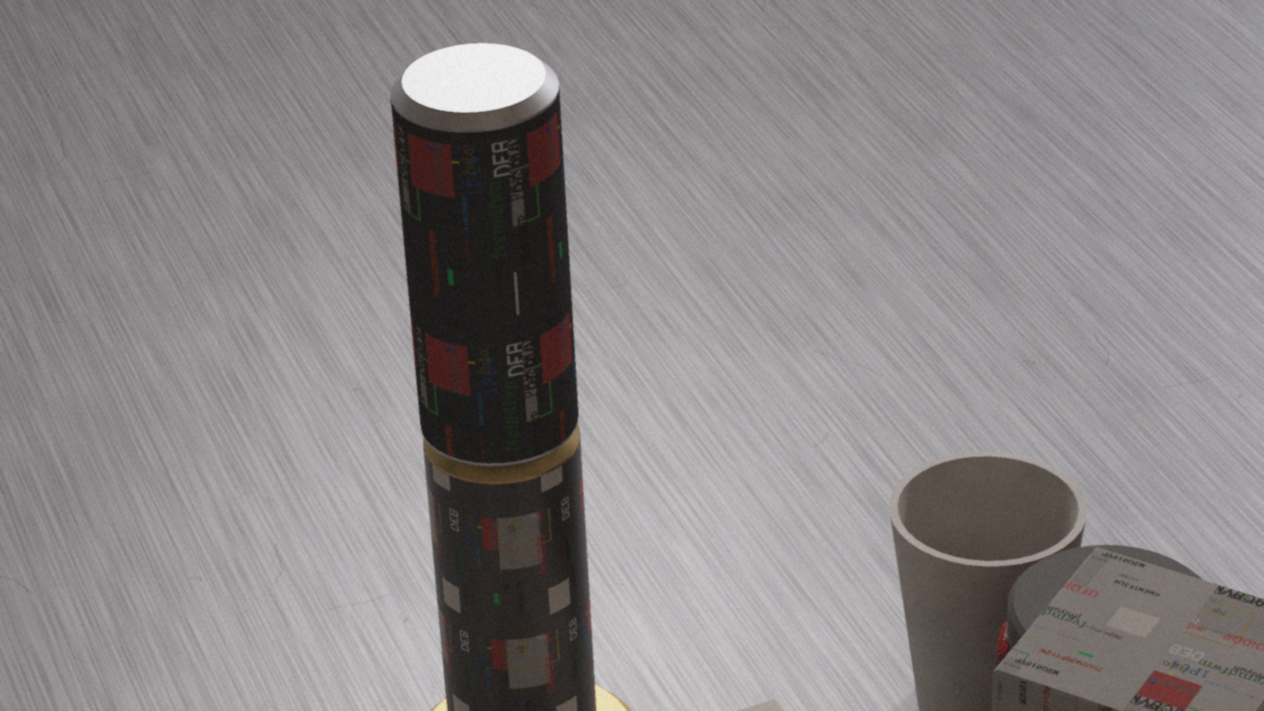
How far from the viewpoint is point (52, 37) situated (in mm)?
1746

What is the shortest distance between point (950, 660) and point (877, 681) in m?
0.061

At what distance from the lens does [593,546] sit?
1.348m

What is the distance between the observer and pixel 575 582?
113.9 cm

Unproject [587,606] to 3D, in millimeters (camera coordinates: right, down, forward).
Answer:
(-15, 87, 1154)

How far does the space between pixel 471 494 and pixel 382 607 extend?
0.739ft

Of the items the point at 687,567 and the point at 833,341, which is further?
the point at 833,341

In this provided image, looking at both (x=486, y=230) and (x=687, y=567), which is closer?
(x=486, y=230)

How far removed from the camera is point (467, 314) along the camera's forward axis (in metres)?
1.063

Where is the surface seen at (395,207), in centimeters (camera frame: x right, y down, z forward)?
(-11.2, -7.0, 158.4)

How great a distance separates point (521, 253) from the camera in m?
1.054

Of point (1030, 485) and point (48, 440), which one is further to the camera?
point (48, 440)

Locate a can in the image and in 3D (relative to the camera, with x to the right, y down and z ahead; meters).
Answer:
[487,253], at (-0.046, -0.032, 1.050)

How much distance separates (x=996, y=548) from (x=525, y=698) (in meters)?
0.205

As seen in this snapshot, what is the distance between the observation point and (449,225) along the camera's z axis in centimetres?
104.6

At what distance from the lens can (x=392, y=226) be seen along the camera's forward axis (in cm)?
156.9

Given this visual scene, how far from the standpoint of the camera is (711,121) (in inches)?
64.62

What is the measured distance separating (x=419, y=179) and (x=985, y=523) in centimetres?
30.8
